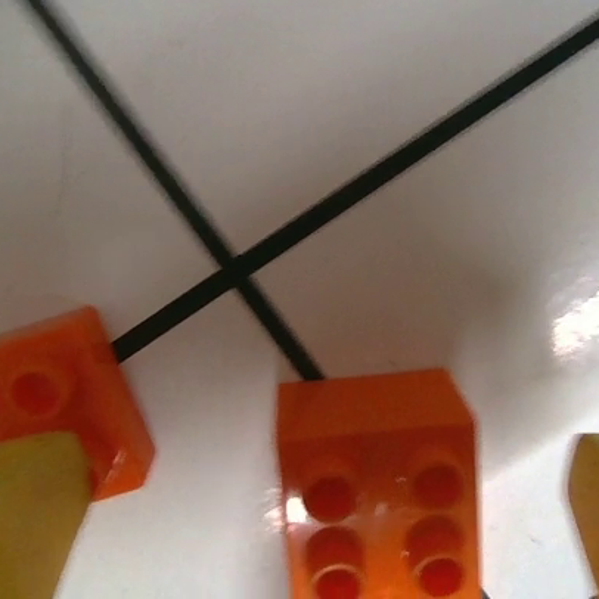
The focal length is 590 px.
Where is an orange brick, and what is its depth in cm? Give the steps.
Position in the image: (374, 447)
Edges: (282, 491), (475, 482)
Apparent size = sqrt((475 - 282)**2 + (491 - 482)**2) = 193 px
Actual size ~ 3.0 cm
Distance = focal length * actual size / apparent size = 590 * 3.0 / 193 = 9.2 cm
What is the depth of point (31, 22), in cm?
9.1
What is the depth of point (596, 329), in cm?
10.6
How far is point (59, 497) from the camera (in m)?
0.087
